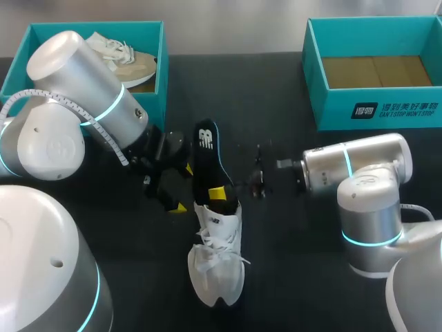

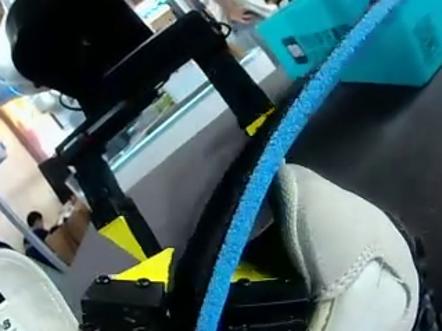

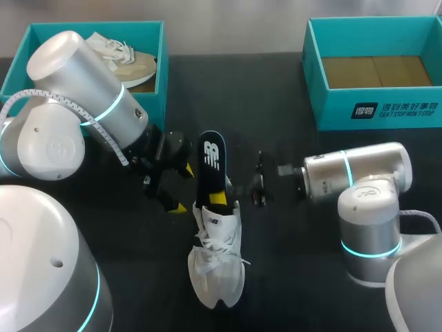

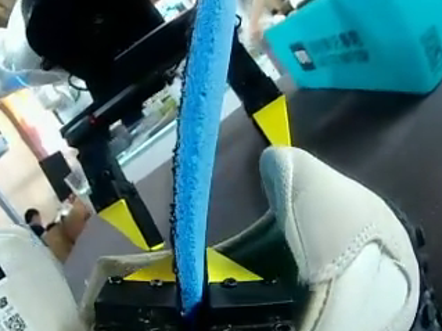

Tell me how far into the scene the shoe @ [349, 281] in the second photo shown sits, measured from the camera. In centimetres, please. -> The shoe @ [349, 281] in the second photo shown lies at roughly 7.8 cm from the camera.
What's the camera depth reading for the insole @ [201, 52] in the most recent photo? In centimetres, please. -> The distance between the lens and the insole @ [201, 52] in the most recent photo is 6.1 cm.
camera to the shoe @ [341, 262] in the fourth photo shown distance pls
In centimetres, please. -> The z-distance from the camera to the shoe @ [341, 262] in the fourth photo shown is 7.6 cm.
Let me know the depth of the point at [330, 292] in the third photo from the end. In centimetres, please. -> Relative to the camera, the point at [330, 292] in the third photo from the end sits at a depth of 7.7 cm.
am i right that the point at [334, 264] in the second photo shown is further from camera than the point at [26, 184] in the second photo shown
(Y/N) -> N
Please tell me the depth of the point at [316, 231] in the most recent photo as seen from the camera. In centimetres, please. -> The distance between the camera and the point at [316, 231] in the most recent photo comes out to 8.4 cm.
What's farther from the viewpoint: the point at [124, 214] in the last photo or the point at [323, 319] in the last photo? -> For the point at [124, 214] in the last photo versus the point at [323, 319] in the last photo, the deeper object is the point at [124, 214] in the last photo.
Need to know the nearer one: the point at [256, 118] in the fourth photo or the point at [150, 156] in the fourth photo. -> Weighing the point at [256, 118] in the fourth photo against the point at [150, 156] in the fourth photo for camera distance, the nearer is the point at [256, 118] in the fourth photo.
